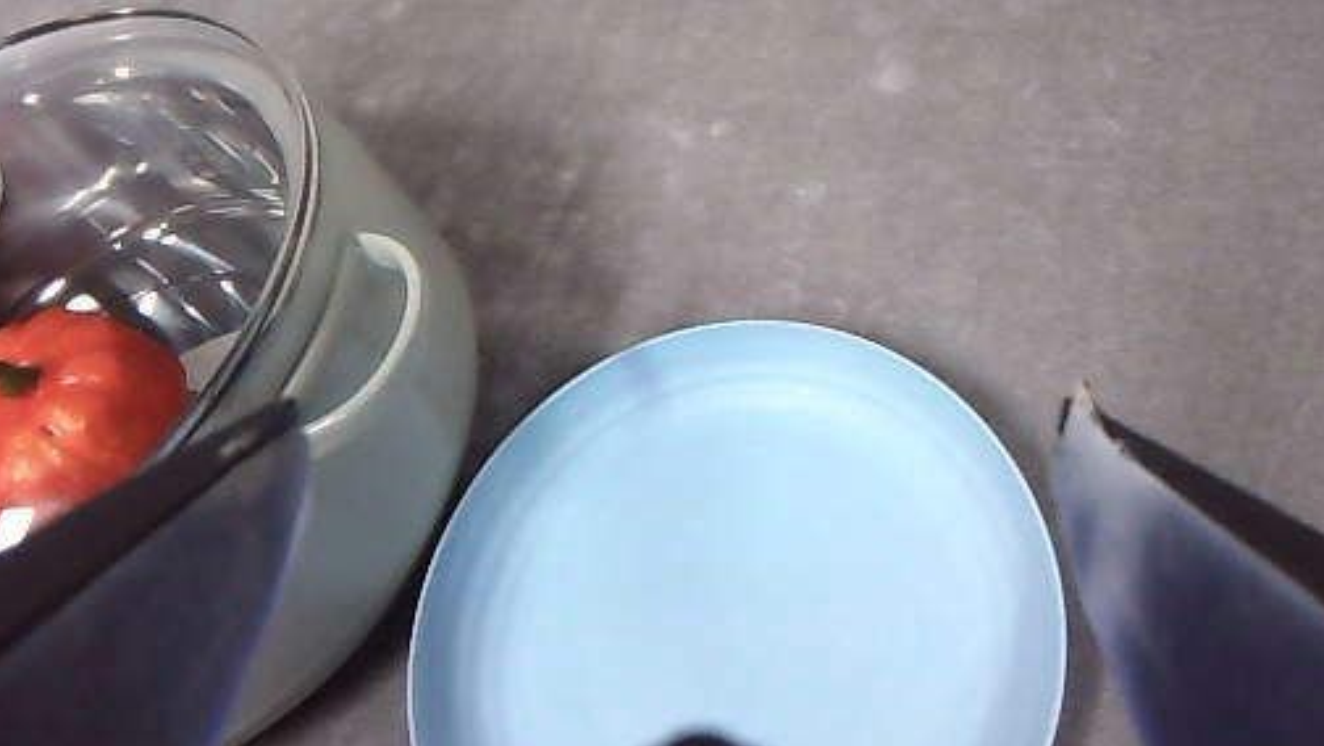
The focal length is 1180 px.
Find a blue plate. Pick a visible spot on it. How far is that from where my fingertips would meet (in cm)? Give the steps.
Where the fingertips would meet: pixel (682, 430), depth ≈ 13.4 cm
Blue plate: pixel (757, 534), depth ≈ 38.5 cm
Ahead = object depth - fingertip depth = 38.5 - 13.4 = 25.1 cm
Right of the fingertips ≈ 2.4 cm
Down from the fingertips ≈ 8.2 cm
Straight-line distance = sqrt(ahead^2 + right^2 + down^2) = sqrt(25.1^2 + 2.4^2 + 8.2^2) = 26.5 cm
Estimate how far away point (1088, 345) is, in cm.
39.4
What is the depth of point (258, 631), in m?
0.117
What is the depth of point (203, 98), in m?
0.416
